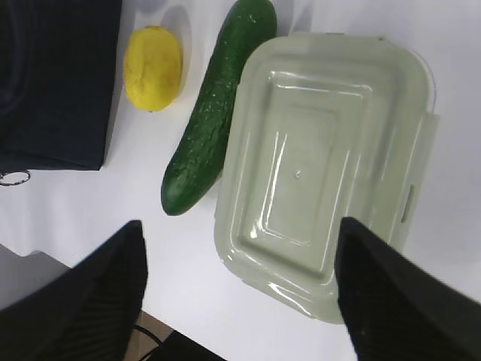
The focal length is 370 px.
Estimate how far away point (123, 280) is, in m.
0.098
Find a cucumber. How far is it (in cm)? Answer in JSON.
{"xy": [194, 168], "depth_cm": 26.4}
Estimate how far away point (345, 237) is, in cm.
10.6
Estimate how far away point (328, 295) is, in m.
0.180
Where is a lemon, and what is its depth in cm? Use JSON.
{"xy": [152, 59], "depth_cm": 28.7}
